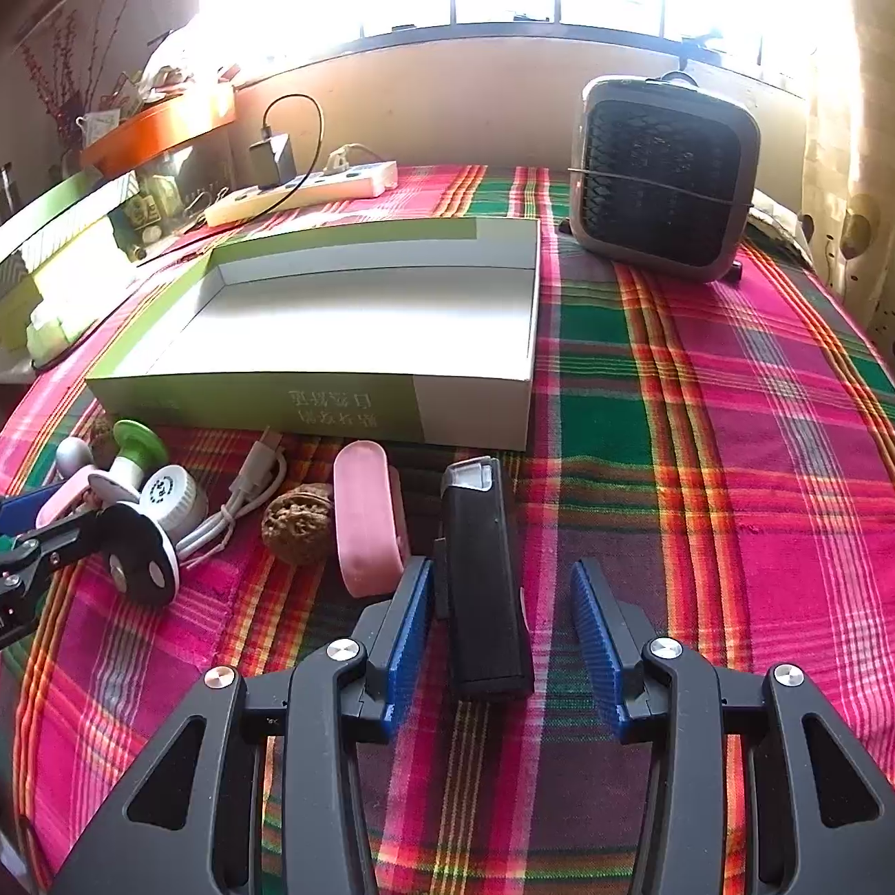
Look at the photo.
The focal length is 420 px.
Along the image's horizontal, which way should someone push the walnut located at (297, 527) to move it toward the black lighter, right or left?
right
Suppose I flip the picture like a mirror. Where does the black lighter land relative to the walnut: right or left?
left
